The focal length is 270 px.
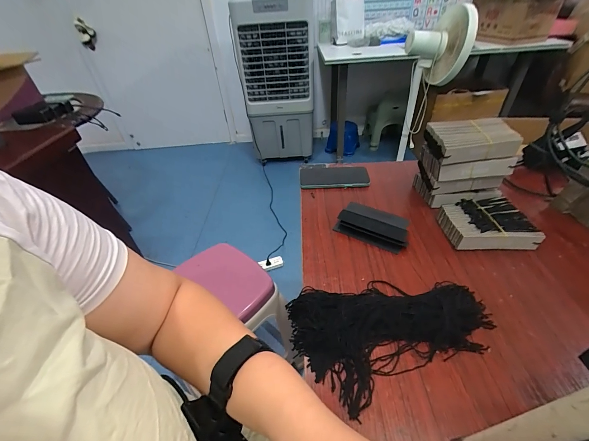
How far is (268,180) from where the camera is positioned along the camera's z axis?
1888 millimetres

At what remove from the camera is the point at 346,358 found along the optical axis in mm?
339

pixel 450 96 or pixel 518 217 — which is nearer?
pixel 518 217

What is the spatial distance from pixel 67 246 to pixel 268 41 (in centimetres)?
189.9

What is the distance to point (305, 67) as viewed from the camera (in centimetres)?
167.0

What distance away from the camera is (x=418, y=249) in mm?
474

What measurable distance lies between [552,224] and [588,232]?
52mm

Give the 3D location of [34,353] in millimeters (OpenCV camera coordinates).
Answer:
(-130, 67, 136)

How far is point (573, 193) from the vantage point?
1.637 feet

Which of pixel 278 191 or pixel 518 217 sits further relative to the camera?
pixel 278 191

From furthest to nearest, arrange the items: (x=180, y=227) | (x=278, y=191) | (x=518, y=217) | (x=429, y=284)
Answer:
(x=180, y=227) → (x=278, y=191) → (x=518, y=217) → (x=429, y=284)

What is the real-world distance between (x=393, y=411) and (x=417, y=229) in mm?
312

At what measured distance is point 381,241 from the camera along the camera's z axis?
487mm

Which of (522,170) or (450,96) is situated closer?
(522,170)

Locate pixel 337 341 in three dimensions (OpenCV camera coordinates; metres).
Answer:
(0.054, 0.153, 0.344)

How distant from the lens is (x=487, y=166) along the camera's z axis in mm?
487

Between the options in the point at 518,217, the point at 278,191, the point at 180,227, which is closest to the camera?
the point at 518,217

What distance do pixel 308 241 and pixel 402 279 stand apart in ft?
0.564

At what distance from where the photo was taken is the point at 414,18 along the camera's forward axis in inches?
75.09

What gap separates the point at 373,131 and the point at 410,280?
6.863 feet

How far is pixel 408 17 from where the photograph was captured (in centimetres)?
184.6

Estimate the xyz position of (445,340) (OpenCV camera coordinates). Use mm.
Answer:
(193, 154, 348)

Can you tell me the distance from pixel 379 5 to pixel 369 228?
1775 mm
